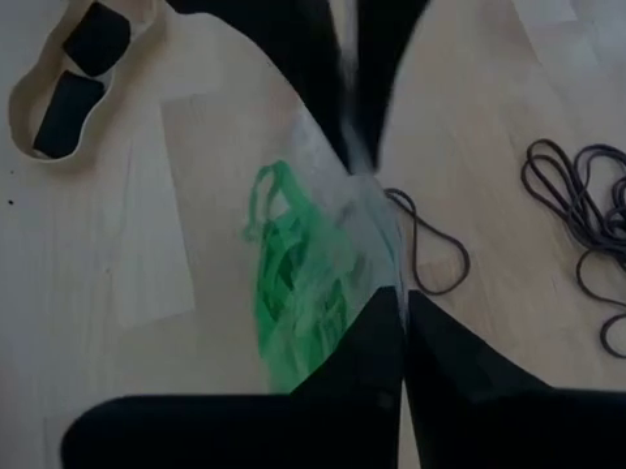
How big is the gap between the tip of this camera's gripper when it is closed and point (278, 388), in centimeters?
14.3

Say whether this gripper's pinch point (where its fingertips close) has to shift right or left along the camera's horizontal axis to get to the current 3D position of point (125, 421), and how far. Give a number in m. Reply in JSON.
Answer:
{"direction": "left", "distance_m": 0.037}

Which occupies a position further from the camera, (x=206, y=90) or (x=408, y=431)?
(x=206, y=90)

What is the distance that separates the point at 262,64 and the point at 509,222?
0.626ft

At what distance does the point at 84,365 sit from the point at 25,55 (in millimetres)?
206

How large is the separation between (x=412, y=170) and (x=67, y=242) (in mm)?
210

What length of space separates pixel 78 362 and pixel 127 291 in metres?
0.044

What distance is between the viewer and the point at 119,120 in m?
0.280

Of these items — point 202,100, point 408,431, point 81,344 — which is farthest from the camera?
point 202,100

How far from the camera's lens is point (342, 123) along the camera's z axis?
0.433ft

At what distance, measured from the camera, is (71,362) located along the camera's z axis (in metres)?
0.241

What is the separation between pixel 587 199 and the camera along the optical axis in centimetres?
25.0

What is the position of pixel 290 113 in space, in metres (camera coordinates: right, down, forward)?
(-0.014, -0.078, 0.277)

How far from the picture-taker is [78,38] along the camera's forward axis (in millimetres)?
278

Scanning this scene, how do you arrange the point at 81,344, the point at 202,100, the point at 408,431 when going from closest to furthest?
the point at 408,431 < the point at 81,344 < the point at 202,100

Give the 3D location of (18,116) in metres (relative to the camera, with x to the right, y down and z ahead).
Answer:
(-0.174, -0.070, 0.271)

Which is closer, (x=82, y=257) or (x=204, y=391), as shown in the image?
(x=204, y=391)

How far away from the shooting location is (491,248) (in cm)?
24.8

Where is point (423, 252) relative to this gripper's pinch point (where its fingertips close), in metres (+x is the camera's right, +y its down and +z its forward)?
(0.045, -0.009, 0.142)

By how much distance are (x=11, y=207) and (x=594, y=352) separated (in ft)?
1.153

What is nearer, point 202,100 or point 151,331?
point 151,331

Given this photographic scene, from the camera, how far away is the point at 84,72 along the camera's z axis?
0.910ft

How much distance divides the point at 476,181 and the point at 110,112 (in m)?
0.234

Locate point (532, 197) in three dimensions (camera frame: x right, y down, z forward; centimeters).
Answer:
(14.0, -2.4, 25.6)

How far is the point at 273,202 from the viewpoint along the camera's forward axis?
260 mm

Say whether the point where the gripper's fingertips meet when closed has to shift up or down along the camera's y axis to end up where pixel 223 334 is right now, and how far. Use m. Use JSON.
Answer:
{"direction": "down", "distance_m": 0.036}

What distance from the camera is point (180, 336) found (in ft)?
0.794
